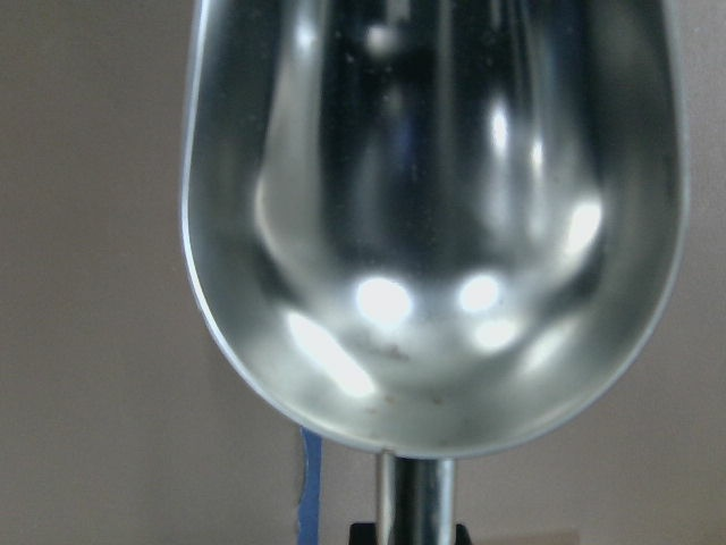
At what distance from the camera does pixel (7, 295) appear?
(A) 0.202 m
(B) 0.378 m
A
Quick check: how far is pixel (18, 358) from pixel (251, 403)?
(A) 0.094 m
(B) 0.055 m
A
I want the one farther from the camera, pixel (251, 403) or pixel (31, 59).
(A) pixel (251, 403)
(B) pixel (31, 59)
A
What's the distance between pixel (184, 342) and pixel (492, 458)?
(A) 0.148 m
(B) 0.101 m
A
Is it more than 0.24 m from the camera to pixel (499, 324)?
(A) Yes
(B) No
B
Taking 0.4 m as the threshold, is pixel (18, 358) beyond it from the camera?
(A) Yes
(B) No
B
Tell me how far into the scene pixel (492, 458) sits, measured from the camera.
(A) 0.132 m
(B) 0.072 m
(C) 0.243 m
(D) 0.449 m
C
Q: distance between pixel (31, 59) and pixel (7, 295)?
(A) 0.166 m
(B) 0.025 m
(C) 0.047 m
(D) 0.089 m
D
